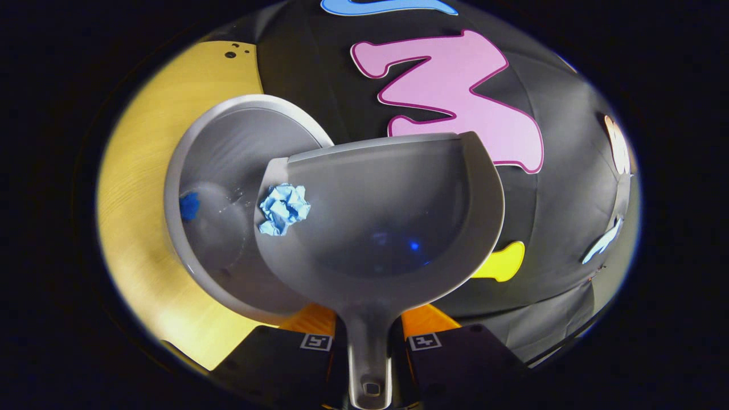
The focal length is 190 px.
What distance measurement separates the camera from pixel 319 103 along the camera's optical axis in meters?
0.32

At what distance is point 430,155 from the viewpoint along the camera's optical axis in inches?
5.91

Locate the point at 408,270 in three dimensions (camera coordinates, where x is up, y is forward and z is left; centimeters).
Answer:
(-5.8, 14.2, -3.6)

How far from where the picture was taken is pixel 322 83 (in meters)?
0.29

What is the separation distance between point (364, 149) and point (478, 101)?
0.26 m

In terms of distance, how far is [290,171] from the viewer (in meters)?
0.17

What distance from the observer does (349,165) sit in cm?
16.3

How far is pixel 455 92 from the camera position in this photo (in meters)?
0.22

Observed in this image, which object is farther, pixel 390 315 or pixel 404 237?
pixel 404 237

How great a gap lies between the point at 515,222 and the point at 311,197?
1.459 ft

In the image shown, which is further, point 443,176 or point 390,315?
point 443,176

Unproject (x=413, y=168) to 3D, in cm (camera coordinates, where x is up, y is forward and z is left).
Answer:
(4.1, 15.3, -4.2)

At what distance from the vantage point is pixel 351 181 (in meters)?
0.16

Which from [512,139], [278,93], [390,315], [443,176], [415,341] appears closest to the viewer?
[415,341]

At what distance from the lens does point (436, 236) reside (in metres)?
0.14

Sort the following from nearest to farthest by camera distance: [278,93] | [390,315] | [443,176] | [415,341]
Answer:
1. [415,341]
2. [390,315]
3. [443,176]
4. [278,93]

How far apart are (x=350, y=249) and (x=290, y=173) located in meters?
0.10

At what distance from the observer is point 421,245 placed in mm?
147

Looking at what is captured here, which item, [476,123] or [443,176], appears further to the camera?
[476,123]

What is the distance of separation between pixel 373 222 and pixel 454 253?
7.5 cm

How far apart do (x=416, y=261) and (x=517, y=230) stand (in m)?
0.39

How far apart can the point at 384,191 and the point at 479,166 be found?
0.09 metres

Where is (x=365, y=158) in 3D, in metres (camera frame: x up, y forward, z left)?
(0.053, 0.160, 0.000)
